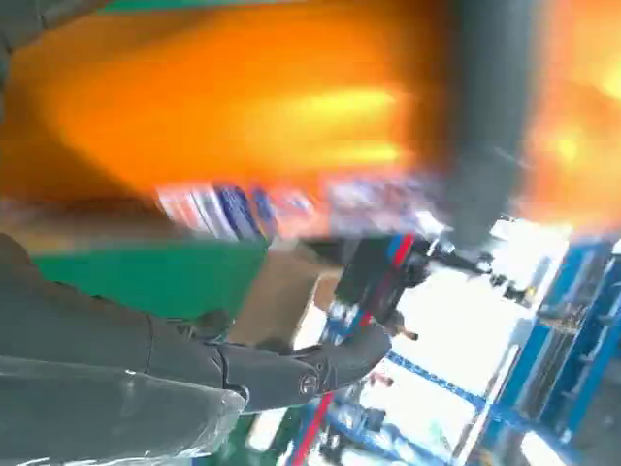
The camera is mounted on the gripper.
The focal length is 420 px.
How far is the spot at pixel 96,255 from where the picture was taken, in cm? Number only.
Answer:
38.9
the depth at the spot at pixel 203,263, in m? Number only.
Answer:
0.594
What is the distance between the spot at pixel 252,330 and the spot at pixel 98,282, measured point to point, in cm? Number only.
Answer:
41.5
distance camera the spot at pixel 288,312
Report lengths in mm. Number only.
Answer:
765
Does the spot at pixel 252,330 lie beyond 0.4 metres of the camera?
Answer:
Yep
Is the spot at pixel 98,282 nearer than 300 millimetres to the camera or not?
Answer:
Nope
